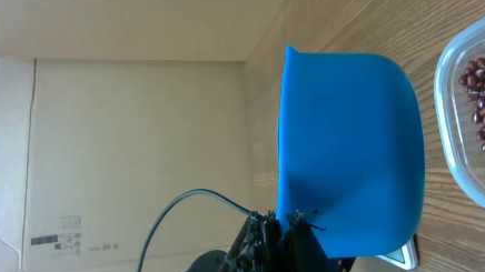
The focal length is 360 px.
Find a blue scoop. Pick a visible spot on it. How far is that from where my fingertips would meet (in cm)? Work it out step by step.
Where the fingertips would meet: pixel (285, 235), depth ≈ 9.5 cm
Blue scoop: pixel (352, 149), depth ≈ 10.1 cm
Forward = object depth − fingertip depth = 10.1 − 9.5 = 0.6 cm
Right of the fingertips ≈ 1.9 cm
Down from the fingertips ≈ -2.2 cm
Straight-line distance = √(forward² + right² + down²) = √(0.6² + 1.9² + (-2.2)²) = 3.0 cm
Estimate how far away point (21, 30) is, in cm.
79.6
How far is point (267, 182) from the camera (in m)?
1.024
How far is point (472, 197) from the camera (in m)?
0.229
